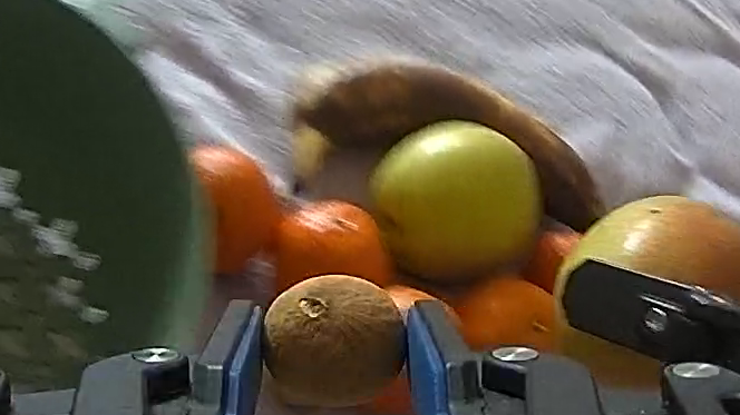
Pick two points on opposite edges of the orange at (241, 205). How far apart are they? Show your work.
Real span: about 4.1 cm
Edges: (229, 147), (252, 258)
Span in the image = sqrt((252 - 229)^2 + (258 - 147)^2) = 113 px
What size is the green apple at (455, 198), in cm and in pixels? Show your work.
Real span: about 6.5 cm
Edges: (439, 122), (473, 280)
Span in the image = sqrt((473 - 439)^2 + (280 - 122)^2) = 162 px
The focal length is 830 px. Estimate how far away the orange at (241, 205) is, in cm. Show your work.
Depth = focal length * real span / span in the image = 830 * 4.1 / 113 = 30.1 cm
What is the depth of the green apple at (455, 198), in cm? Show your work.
Depth = focal length * real span / span in the image = 830 * 6.5 / 162 = 33.3 cm
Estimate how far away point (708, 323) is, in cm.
15.2
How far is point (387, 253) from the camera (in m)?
0.314
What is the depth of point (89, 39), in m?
0.264
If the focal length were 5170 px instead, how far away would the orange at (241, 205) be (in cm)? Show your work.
Depth = focal length * real span / span in the image = 5170 * 4.1 / 113 = 187.6 cm
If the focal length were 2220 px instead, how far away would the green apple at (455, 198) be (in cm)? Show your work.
Depth = focal length * real span / span in the image = 2220 * 6.5 / 162 = 89.1 cm
